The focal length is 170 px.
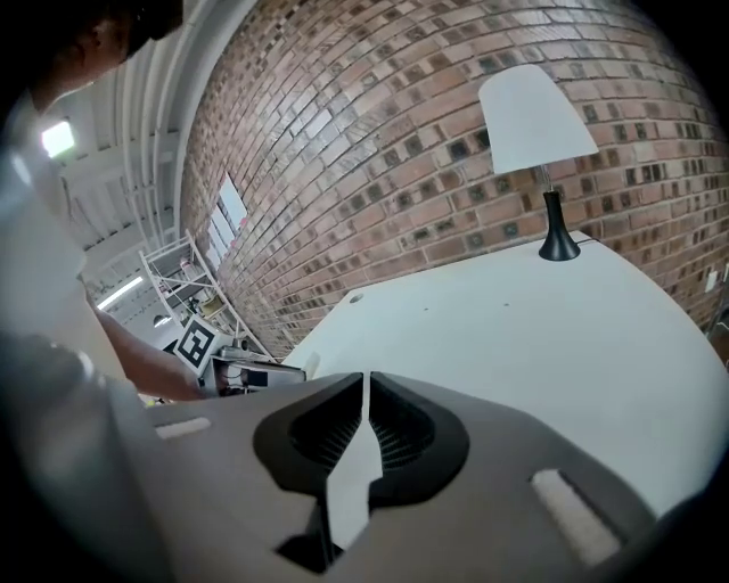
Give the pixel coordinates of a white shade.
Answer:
(535, 125)

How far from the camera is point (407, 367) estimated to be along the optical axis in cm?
24.7

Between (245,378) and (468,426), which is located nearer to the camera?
(468,426)

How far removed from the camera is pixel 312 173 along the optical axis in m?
0.528

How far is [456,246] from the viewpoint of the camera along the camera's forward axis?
1.515ft

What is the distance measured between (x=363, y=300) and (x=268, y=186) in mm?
662

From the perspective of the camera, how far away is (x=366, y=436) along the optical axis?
17.4cm

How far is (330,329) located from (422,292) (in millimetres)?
278

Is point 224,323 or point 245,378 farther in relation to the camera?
point 224,323

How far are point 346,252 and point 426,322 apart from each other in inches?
17.13

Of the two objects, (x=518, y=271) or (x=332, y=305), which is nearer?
(x=518, y=271)

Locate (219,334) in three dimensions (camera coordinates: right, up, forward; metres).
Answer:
(-0.193, -0.057, 0.181)

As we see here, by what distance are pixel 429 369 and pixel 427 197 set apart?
0.431m

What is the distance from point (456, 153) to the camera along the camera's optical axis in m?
0.335

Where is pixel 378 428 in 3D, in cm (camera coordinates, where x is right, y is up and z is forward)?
(0.8, -8.7, 9.1)

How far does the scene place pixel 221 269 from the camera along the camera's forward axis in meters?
1.372

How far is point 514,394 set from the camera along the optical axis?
0.432 feet

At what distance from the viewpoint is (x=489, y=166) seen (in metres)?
0.317
